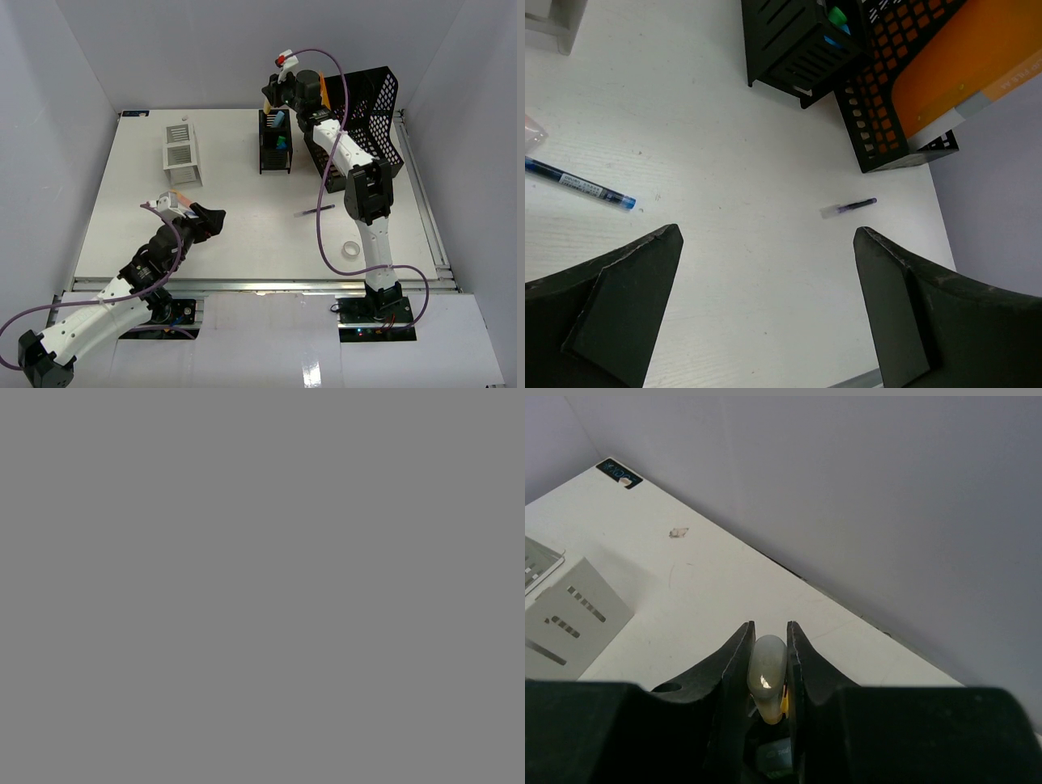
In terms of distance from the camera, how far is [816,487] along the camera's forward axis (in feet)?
1.102

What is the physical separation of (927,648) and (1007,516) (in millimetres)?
211

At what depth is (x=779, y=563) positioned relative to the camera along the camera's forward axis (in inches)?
19.56

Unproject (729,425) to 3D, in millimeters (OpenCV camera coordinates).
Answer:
(-62, -192, 356)

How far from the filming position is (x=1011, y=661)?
32.5cm

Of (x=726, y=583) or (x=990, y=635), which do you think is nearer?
(x=990, y=635)

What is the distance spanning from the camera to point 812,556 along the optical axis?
0.431 metres

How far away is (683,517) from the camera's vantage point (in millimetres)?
529

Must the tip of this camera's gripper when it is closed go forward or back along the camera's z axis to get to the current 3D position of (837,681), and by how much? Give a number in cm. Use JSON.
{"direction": "back", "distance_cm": 6.9}

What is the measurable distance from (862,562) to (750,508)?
18.2cm

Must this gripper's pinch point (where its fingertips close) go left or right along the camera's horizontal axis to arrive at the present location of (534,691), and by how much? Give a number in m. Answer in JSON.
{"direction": "left", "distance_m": 0.020}

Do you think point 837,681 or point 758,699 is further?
point 758,699

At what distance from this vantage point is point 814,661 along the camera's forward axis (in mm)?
96

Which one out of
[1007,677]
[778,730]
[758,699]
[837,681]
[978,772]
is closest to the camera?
[978,772]

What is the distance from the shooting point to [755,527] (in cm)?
47.6

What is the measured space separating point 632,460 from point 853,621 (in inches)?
19.73

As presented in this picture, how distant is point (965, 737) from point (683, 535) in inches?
20.51

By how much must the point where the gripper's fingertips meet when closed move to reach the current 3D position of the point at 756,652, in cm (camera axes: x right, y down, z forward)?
(-0.4, 0.5, -3.0)

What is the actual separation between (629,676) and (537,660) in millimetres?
96

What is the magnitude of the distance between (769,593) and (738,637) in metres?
0.325

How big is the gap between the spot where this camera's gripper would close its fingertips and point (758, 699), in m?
0.042

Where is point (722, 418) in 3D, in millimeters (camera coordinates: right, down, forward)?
(-69, -199, 355)

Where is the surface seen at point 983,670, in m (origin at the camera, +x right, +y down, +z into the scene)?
(0.231, 0.087, 0.362)

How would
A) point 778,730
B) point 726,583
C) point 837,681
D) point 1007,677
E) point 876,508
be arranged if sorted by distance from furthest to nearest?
point 726,583, point 1007,677, point 876,508, point 778,730, point 837,681

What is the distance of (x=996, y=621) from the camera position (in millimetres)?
303

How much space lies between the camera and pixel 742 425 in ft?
1.125

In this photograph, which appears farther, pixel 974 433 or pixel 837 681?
pixel 974 433
